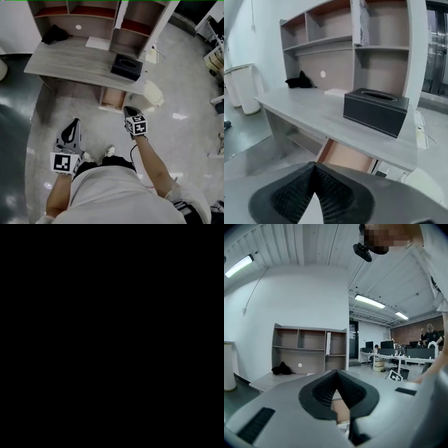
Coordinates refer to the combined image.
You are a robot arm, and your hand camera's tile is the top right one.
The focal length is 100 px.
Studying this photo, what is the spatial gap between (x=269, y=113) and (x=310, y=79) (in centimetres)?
47.1

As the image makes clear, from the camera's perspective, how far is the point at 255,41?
1.189 m

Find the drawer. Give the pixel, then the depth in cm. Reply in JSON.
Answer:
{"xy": [349, 155], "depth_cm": 40.2}

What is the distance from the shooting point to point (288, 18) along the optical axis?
738 millimetres

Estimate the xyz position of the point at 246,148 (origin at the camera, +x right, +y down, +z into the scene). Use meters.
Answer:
(-0.812, 0.343, 0.714)

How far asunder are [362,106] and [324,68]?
0.561 meters

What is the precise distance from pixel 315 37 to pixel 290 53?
1.079 ft

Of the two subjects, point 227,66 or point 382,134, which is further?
point 227,66

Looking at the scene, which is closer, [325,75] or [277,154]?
[325,75]

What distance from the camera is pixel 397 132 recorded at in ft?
0.976

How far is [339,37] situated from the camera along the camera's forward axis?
493 millimetres

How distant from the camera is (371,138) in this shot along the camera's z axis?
0.304m

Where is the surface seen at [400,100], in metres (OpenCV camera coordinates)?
(0.214, -0.037, 0.324)

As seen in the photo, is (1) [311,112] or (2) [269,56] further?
(2) [269,56]

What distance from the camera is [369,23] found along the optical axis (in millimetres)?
477

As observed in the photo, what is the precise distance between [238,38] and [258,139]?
284.1 centimetres

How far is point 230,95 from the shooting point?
4.732 feet

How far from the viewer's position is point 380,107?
0.995ft
